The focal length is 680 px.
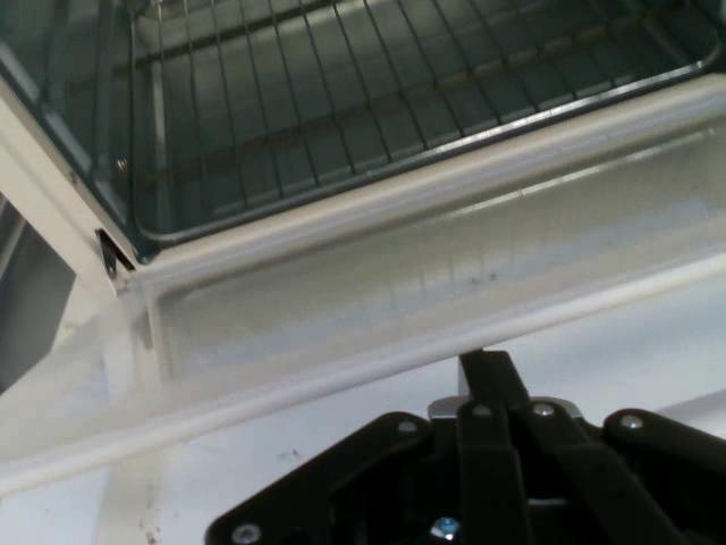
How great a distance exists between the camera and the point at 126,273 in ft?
1.307

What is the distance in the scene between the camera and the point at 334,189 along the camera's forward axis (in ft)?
1.312

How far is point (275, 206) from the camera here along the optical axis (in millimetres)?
403

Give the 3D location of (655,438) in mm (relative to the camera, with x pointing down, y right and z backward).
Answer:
(32, 55, -131)

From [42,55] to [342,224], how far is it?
7.22 inches

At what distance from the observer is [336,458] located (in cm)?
12.5

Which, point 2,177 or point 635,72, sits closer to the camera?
point 2,177

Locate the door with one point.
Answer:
[431,273]

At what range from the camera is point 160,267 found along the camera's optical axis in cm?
39.8

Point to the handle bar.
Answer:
(285, 392)

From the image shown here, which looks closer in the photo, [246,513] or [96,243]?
[246,513]

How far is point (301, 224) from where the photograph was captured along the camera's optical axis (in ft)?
1.286

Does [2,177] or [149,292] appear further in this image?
[149,292]

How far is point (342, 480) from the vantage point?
0.118 m

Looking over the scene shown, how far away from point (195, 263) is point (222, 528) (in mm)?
304

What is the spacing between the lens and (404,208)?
1.296 ft

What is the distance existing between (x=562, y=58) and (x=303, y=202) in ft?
0.607

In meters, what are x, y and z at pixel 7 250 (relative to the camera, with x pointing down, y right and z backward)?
(-0.018, -0.298, -0.580)

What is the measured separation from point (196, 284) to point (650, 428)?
1.025 feet
